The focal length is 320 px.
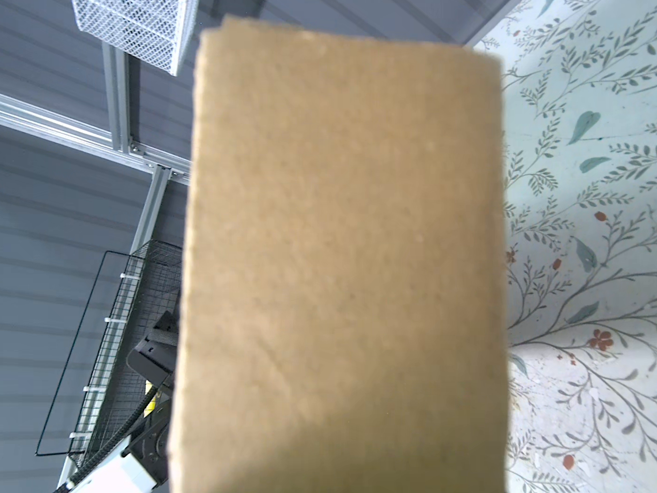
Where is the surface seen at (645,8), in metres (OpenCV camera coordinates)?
(0.276, -0.193, 0.259)

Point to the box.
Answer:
(342, 266)

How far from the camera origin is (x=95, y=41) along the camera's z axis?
54.9 centimetres

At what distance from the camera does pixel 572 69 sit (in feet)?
1.005

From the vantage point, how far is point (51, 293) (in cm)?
65.8

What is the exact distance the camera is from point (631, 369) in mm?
218

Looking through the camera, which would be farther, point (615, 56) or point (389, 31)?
point (389, 31)

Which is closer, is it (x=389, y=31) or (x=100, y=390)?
(x=389, y=31)

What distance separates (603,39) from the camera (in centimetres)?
28.5

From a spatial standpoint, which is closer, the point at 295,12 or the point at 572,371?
the point at 572,371

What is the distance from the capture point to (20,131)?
0.703 metres

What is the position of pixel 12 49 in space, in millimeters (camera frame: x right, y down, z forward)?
(-535, -314, 575)

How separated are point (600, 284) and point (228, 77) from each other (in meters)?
0.312

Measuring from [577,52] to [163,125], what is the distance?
75.2 cm

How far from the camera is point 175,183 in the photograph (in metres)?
0.841

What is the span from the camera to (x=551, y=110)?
316 mm

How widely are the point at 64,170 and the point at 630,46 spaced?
95.5 centimetres

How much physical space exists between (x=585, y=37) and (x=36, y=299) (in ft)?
3.055
